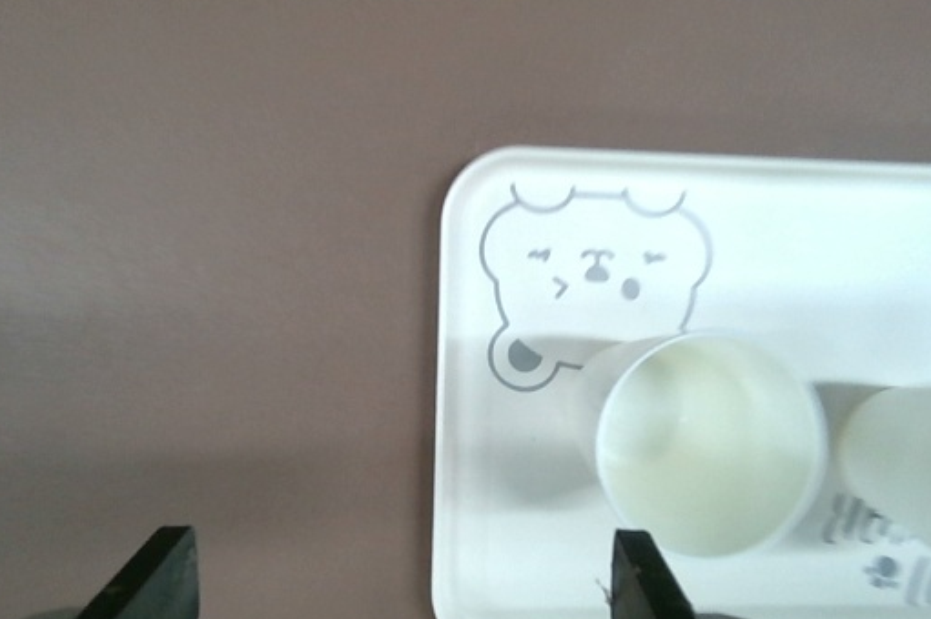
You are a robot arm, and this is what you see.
Moving the cup away from the photo's centre by pushing: which side is the pusher on, right or left? -> left
To bring the cup and the gripper together by moving only the cup, which way should it go in the camera view: right or left? -> left
